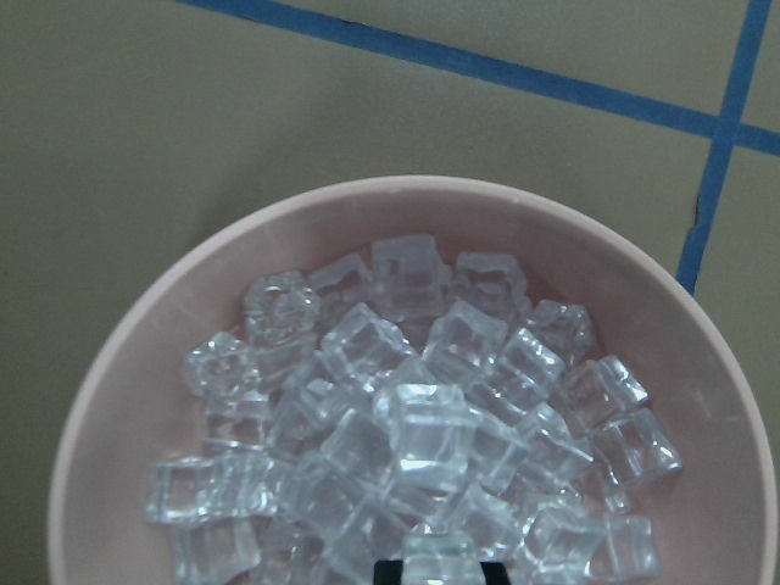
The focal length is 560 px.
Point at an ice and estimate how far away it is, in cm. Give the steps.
Position in the image: (280, 305)
Edges: (246, 316), (318, 300)
Span in the image = sqrt((318 - 246)**2 + (316 - 300)**2) = 74 px
True span ~ 2.6 cm
Distance = focal length * true span / span in the image = 560 * 2.6 / 74 = 19.7 cm
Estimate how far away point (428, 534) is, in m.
0.142
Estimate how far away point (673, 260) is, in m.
0.251
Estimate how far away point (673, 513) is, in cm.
19.4
